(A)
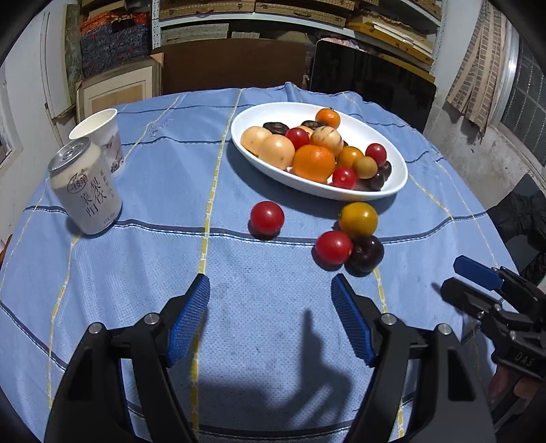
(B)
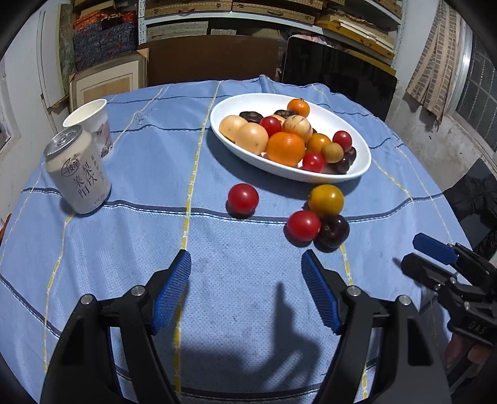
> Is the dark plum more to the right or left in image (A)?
Right.
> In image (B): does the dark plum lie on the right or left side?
Right.
